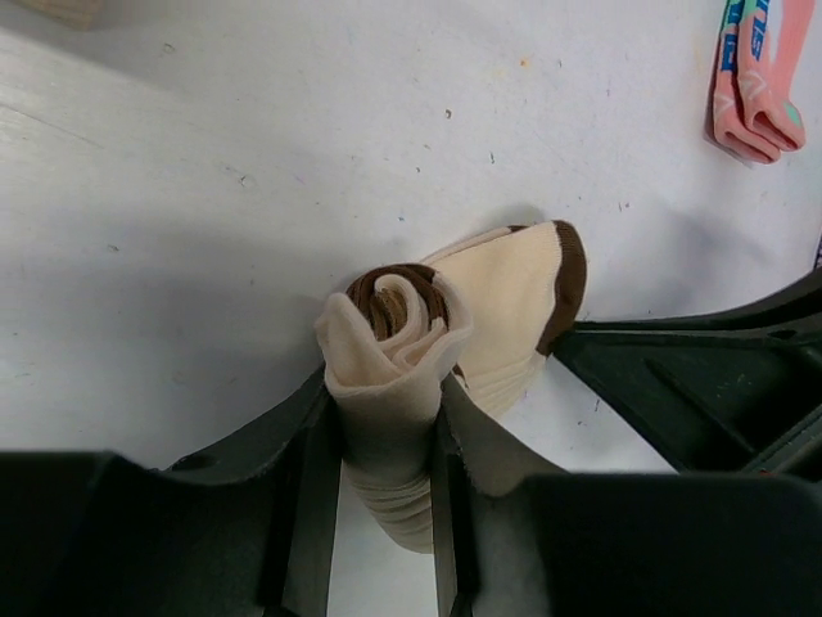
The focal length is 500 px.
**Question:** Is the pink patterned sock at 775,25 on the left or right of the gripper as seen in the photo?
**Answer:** right

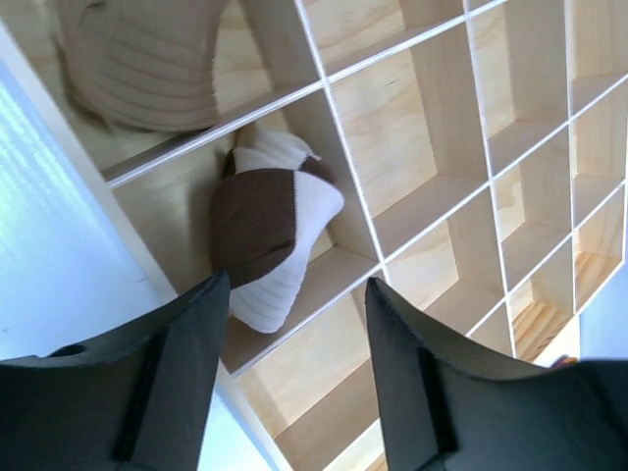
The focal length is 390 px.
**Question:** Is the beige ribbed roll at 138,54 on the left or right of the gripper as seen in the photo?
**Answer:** left

